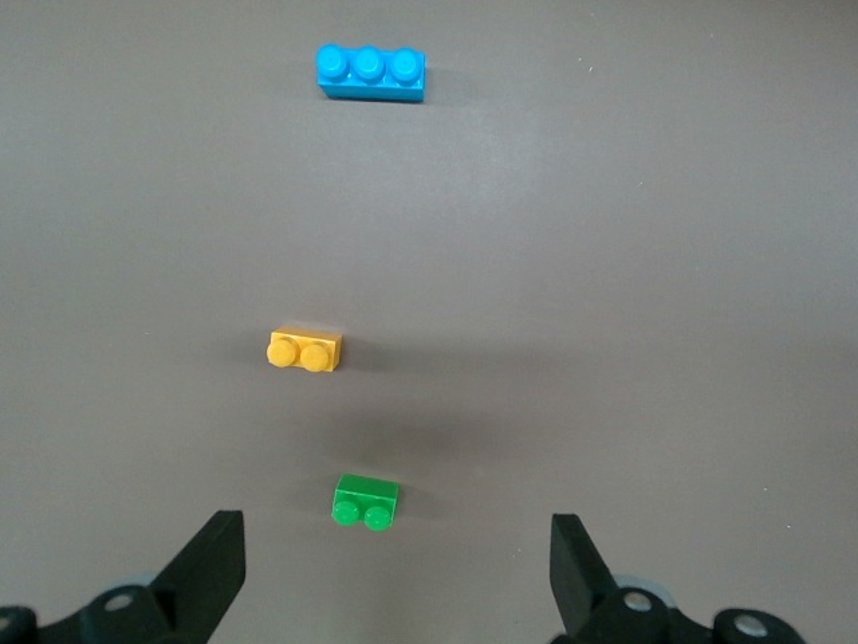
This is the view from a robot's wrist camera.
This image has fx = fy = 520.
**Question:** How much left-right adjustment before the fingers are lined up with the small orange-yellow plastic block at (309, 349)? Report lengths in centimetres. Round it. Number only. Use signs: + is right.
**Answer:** -11

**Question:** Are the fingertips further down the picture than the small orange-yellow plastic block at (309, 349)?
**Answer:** Yes

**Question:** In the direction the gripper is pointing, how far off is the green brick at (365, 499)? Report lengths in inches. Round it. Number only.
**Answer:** 14

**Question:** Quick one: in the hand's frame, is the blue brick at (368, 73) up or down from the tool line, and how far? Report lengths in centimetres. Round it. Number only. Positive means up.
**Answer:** 26

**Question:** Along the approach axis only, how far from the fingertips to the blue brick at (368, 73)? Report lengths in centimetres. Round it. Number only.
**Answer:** 30

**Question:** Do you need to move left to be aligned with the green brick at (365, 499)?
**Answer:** Yes

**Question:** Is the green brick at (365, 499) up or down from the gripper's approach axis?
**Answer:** down

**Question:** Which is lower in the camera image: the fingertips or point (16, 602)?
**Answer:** Point (16, 602)

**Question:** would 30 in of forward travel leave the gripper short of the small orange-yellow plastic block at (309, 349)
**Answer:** No

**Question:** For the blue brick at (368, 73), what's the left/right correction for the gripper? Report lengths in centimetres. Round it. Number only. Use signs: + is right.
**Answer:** -5

